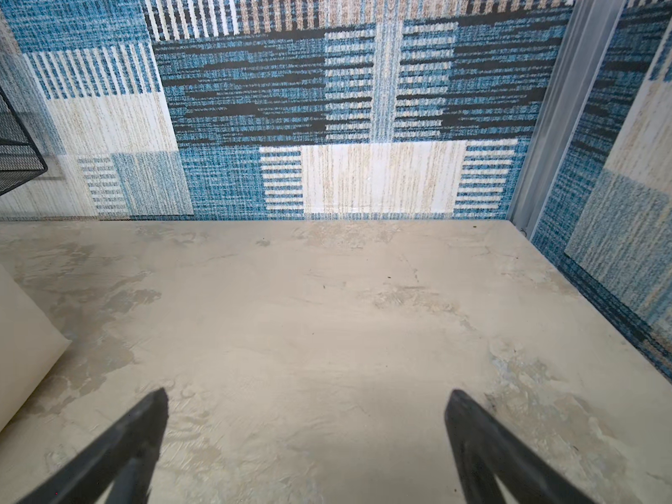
Please compare pixel column 135, row 431 and pixel column 74, row 115 and say which is nearer to the camera.
A) pixel column 74, row 115
B) pixel column 135, row 431
B
Please compare pixel column 492, row 166 and pixel column 588, row 195 and say which is nearer to the camera.
A) pixel column 588, row 195
B) pixel column 492, row 166
A
If you measured straight from pixel column 492, row 166 to pixel column 534, row 189 with a ruler, what would you get?
A) 6.6 cm
B) 10.6 cm
A
Say the depth of pixel column 492, row 92.
A) 41.9 cm
B) 21.0 cm
A
Give the depth of pixel column 534, row 189 relative to the camera.
A) 9.5 cm
B) 16.0 cm
C) 45.7 cm
D) 27.0 cm
C
What distance separates pixel column 51, row 143 from the camera?
A) 44.8 cm
B) 155.3 cm
C) 83.4 cm
A
Measure pixel column 492, row 92 to pixel column 74, row 115, straight line.
A) 65.5 cm
B) 41.1 cm
A
